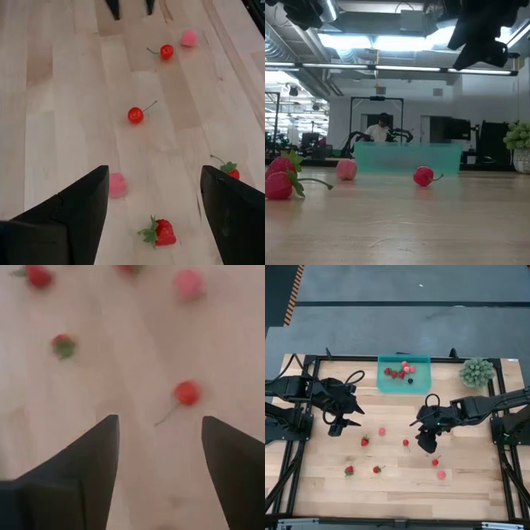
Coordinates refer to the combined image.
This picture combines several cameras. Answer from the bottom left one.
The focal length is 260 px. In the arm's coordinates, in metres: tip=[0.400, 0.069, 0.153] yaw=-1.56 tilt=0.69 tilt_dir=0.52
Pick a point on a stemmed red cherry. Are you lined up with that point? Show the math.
Stemmed red cherry: pixel (186, 392)
Spot straight below the gripper: (212, 441)
Gap right in the image ≈ -0.020 m
Gap up in the image ≈ 0.046 m
Image right, in the arm's axes = (cos(yaw), sin(yaw)) = (cos(-1.56), sin(-1.56)) = (0.011, -1.000)
Image up, in the arm's axes = (-sin(yaw), cos(yaw)) = (1.000, 0.011)
Move = gap right × image right + gap up × image up = -0.020 × (0.011, -1.000) + 0.046 × (1.000, 0.011) = (0.046, 0.021) m
Goal = tip + move = (0.400, 0.069) + (0.046, 0.021) = (0.446, 0.090) m
Length of the move = √(0.046² + 0.021²) = 0.051 m
Lined up (within 0.02 m)? 0.051 ≥ 0.02, so no
